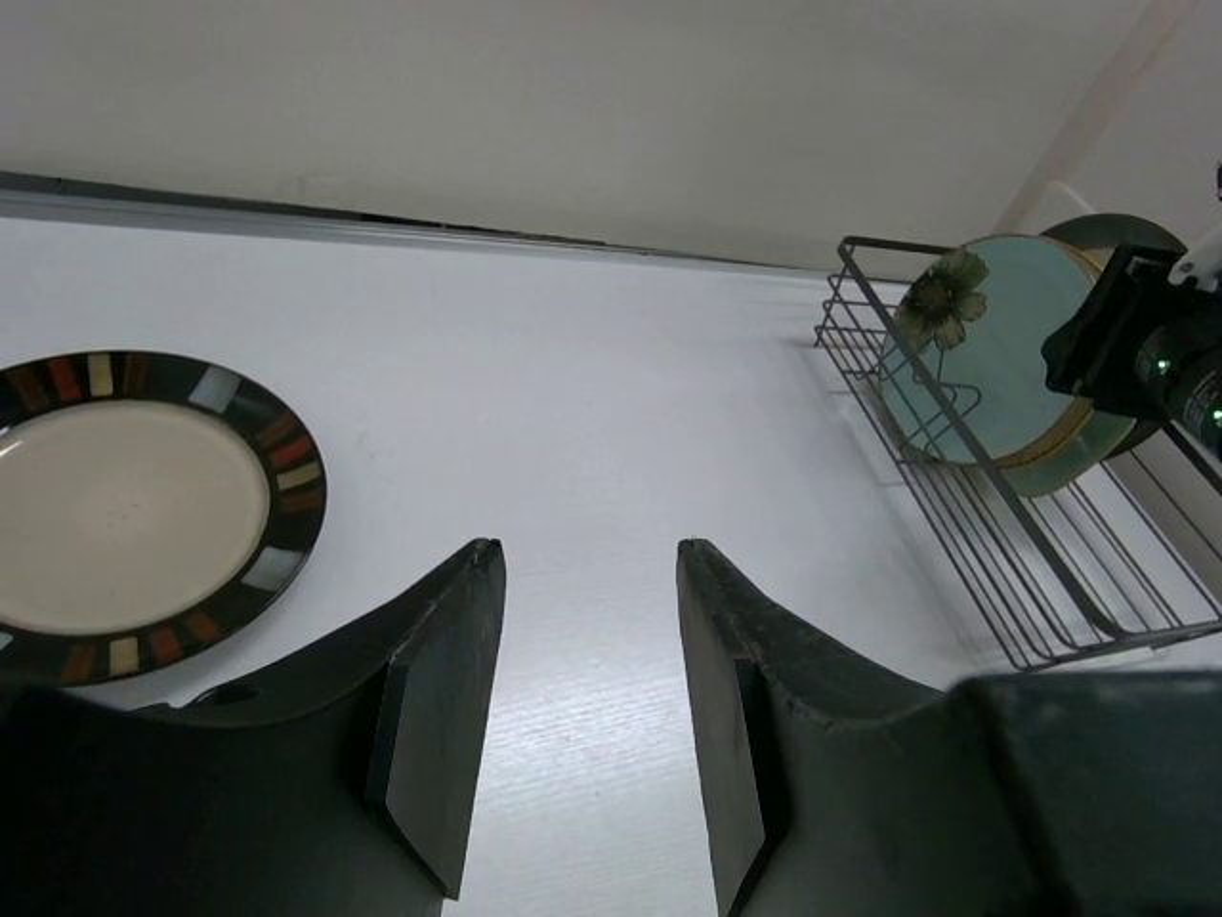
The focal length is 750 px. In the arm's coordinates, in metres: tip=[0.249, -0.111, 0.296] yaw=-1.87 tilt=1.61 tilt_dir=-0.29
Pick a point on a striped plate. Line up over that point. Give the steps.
Striped plate: at (134, 505)
Spot straight below the gripper: (432, 881)
Error right in the picture: about -0.196 m
Error up in the picture: about 0.178 m
Picture right, in the arm's axes = (cos(yaw), sin(yaw)) = (cos(-1.87), sin(-1.87)) = (-0.295, -0.956)
Picture up, in the arm's axes = (-sin(yaw), cos(yaw)) = (0.956, -0.295)
Move = error right * picture right + error up * picture up = -0.196 * (-0.295, -0.956) + 0.178 * (0.956, -0.295) = (0.228, 0.135) m
Goal = tip + move = (0.249, -0.111) + (0.228, 0.135) = (0.477, 0.024) m
Length of the move = sqrt(0.228^2 + 0.135^2) = 0.265 m
Lined up before the move (within 0.02 m)? 0.265 >= 0.02, so no
